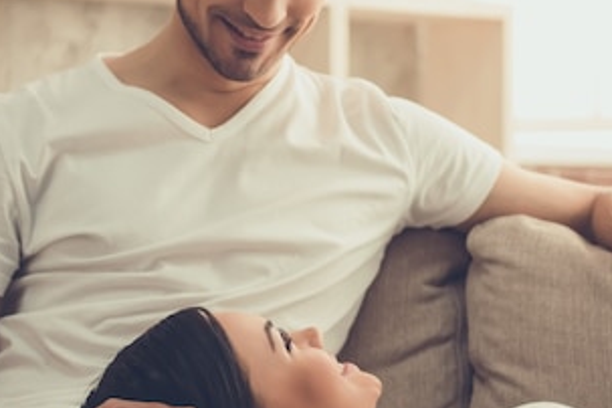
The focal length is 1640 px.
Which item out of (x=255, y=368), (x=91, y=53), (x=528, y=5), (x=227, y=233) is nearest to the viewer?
(x=255, y=368)

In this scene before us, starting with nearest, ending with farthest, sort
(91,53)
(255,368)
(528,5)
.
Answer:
(255,368) → (91,53) → (528,5)

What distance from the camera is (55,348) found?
6.33 feet

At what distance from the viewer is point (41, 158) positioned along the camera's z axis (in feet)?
6.54

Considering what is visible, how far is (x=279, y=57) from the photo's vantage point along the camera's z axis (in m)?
2.09

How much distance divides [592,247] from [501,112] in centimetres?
142

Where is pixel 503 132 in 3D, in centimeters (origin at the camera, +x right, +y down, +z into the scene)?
(42, -15, 348)

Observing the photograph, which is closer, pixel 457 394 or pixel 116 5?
pixel 457 394

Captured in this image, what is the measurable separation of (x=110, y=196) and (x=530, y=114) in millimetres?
2588

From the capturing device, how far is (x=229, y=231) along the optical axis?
6.52 ft

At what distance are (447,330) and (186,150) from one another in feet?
1.35

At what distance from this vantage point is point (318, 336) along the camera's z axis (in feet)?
5.79

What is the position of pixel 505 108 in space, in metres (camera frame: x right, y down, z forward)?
(0.42, -0.20, 3.46)

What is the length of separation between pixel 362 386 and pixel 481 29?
1828mm

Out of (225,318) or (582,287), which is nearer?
(225,318)

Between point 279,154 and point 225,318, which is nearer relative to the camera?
point 225,318

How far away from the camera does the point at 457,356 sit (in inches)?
83.4

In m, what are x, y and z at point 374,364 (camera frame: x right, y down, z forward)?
(0.09, 0.20, 2.09)

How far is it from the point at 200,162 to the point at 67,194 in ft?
0.55

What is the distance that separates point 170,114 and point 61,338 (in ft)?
1.02

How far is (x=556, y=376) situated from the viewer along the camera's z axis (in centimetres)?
200

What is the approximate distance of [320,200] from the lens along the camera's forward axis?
6.76 feet

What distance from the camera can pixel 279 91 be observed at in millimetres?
2121
